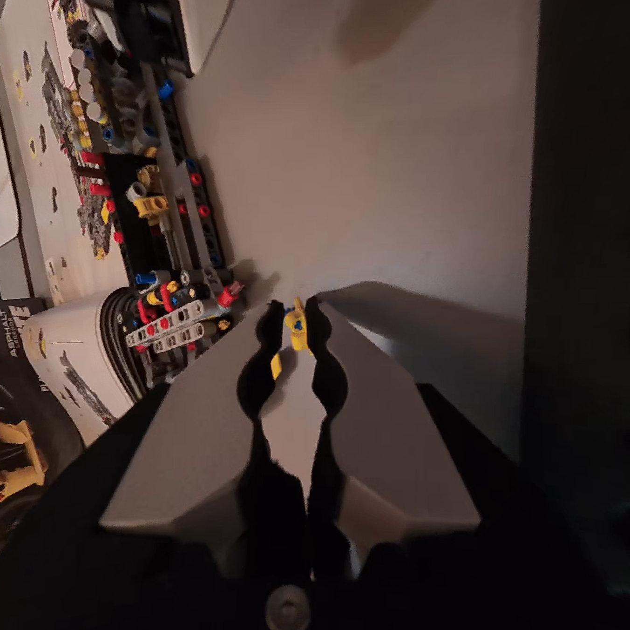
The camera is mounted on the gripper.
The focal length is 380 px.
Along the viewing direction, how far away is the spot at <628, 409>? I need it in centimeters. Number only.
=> 8.1
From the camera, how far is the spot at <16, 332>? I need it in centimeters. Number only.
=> 36.8
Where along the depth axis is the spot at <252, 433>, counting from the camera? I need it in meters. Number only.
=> 0.078
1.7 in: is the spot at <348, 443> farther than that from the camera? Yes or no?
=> yes
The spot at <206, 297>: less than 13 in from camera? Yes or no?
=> yes
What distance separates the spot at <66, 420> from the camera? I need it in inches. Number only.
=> 14.9
